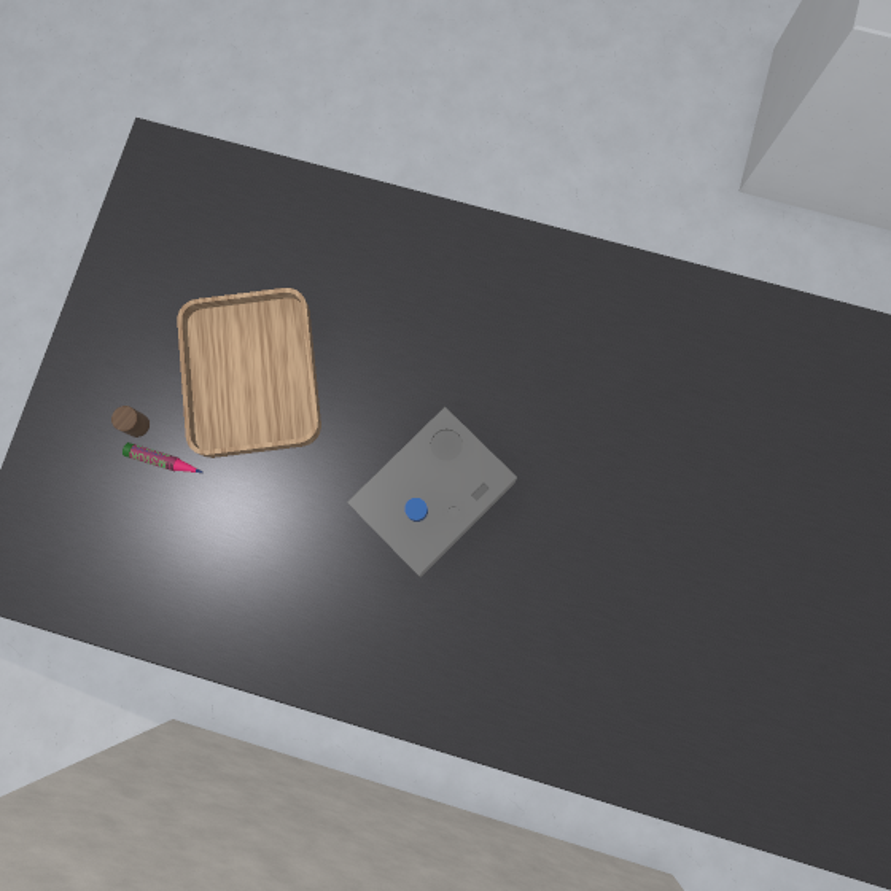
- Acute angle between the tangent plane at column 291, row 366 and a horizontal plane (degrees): 0
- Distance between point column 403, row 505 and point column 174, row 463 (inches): 10
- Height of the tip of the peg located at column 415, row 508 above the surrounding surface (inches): 1
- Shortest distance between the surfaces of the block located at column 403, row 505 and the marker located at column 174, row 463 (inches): 6
